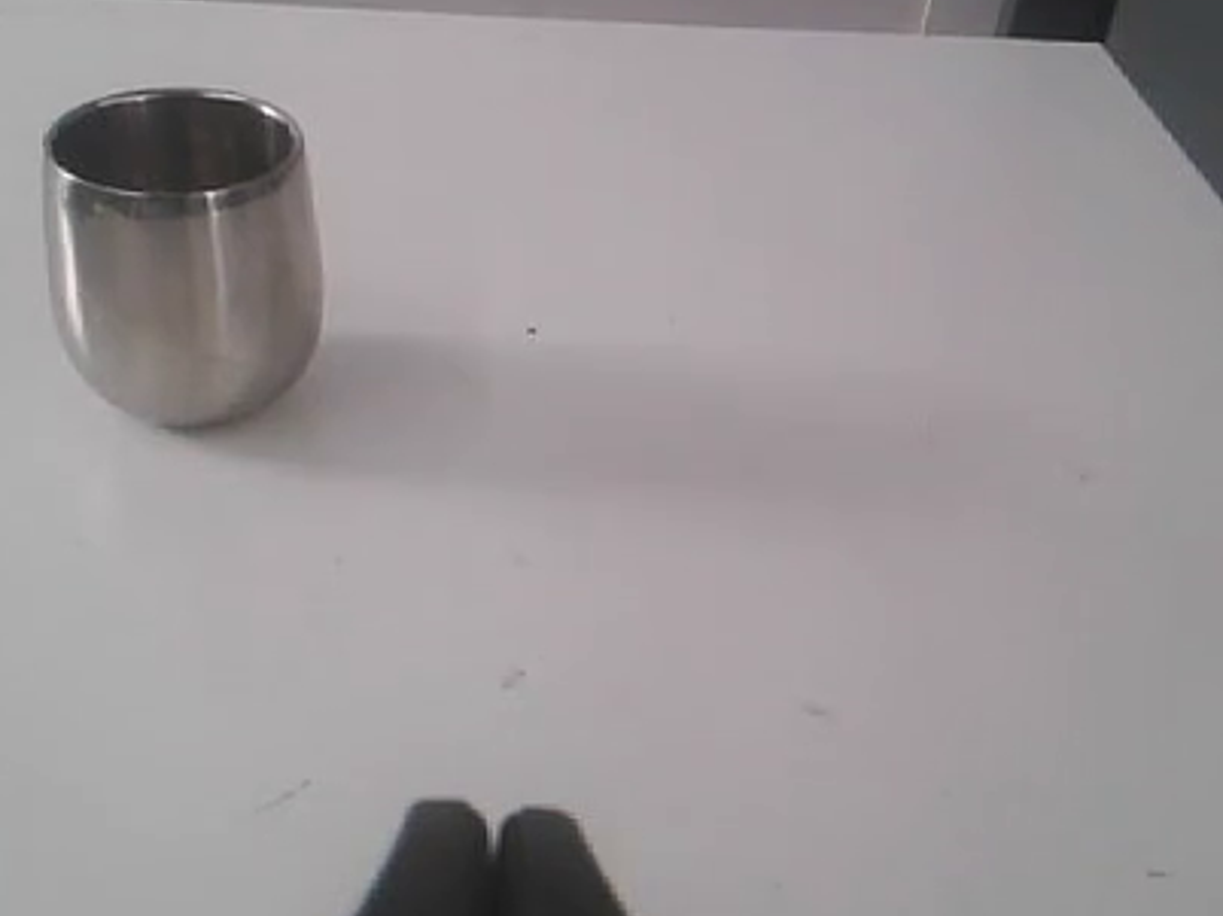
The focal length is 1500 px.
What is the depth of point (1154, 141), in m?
0.62
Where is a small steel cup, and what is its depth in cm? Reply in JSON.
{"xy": [181, 232], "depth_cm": 38.4}
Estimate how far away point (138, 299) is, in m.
0.40
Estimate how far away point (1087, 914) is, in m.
0.31
